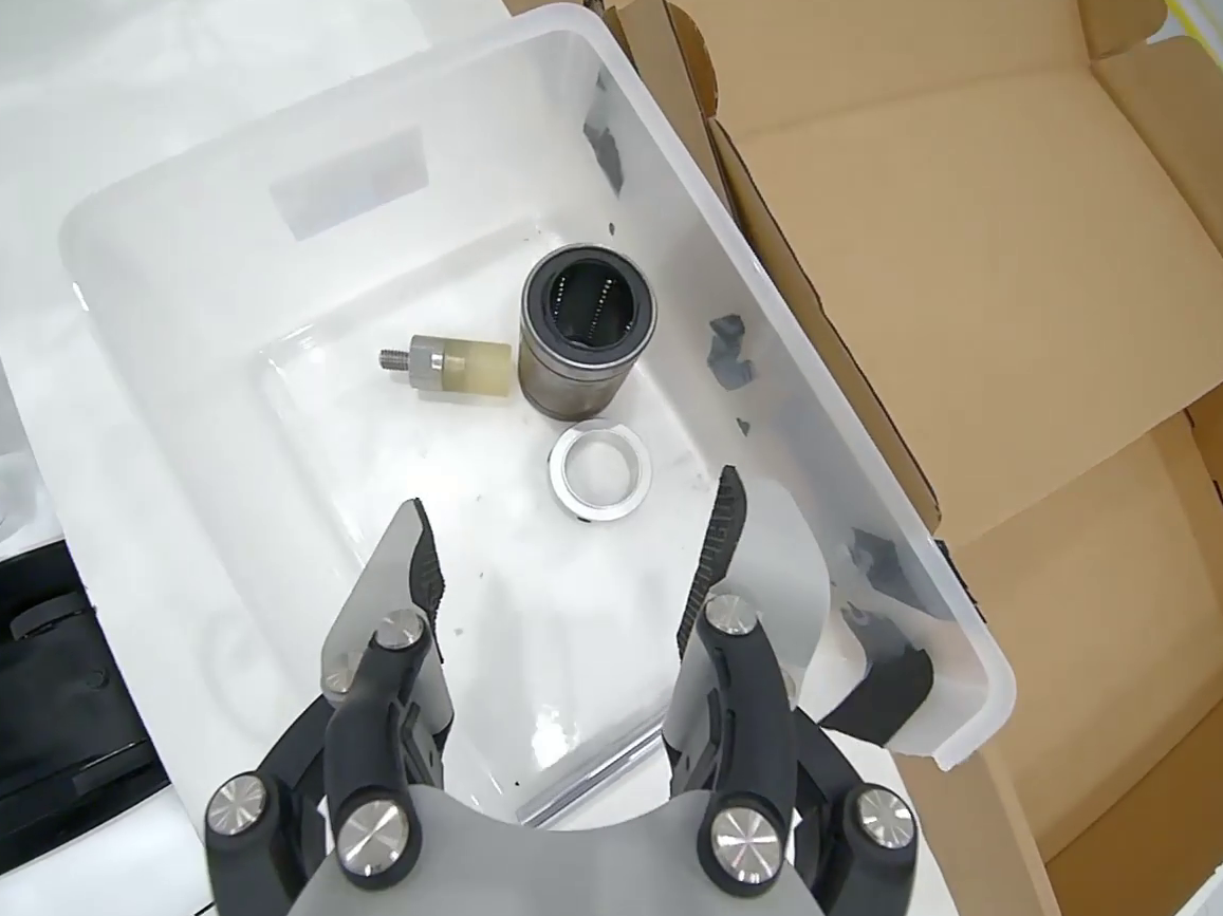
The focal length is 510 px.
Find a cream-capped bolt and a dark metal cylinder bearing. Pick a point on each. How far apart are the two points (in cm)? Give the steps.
Cream-capped bolt: pixel (457, 367), depth: about 23.7 cm
Dark metal cylinder bearing: pixel (588, 333), depth: about 21.5 cm
Offset across the image: about 6.1 cm
Depth offset = 23.7 - 21.5 = 2.2 cm
Distance = sqrt(offset across the image^2 + depth offset^2) = sqrt(6.1^2 + 2.2^2) = 6.5 cm
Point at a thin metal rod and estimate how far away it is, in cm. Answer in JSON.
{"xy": [594, 769], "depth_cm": 24.0}
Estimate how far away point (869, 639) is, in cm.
24.0
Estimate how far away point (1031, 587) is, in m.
0.283
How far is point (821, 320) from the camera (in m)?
0.182
